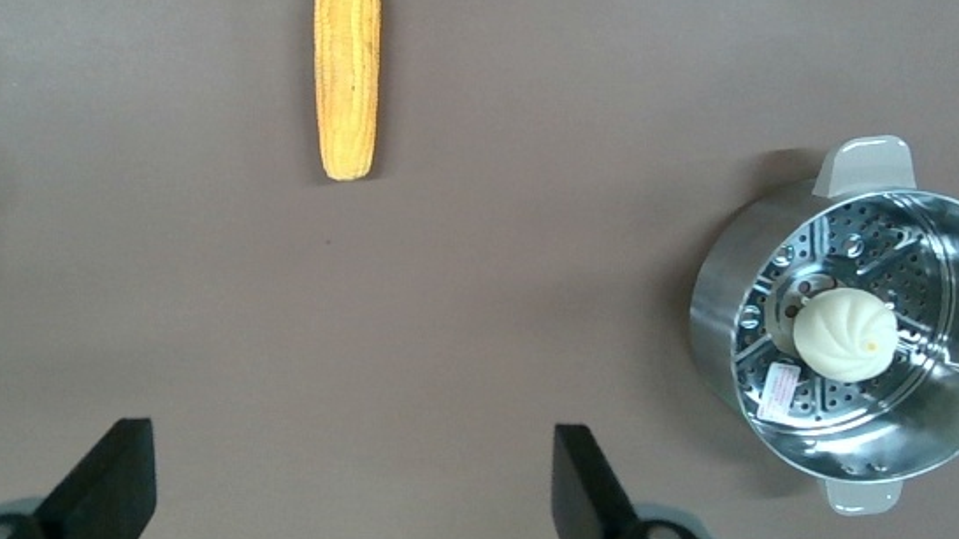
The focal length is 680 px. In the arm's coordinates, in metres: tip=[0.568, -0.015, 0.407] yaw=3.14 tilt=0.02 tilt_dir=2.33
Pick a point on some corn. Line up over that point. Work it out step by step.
Corn: at (348, 0)
Going straight down, the gripper lands at: (380, 200)
Offset right in the picture ~ -0.019 m
Offset up in the picture ~ 0.154 m
Picture right, in the arm's axes = (cos(yaw), sin(yaw)) = (cos(3.14), sin(3.14)) = (-1.000, 0.002)
Picture up, in the arm's axes = (-sin(yaw), cos(yaw)) = (-0.002, -1.000)
Move = offset right * picture right + offset up * picture up = -0.019 * (-1.000, 0.002) + 0.154 * (-0.002, -1.000) = (0.019, -0.154) m
New position = tip + move = (0.568, -0.015) + (0.019, -0.154) = (0.587, -0.169) m
Distance to move = sqrt(0.019**2 + (-0.154)**2) = 0.155 m
Lined up before moving (within 0.02 m)? 0.155 >= 0.02, so no
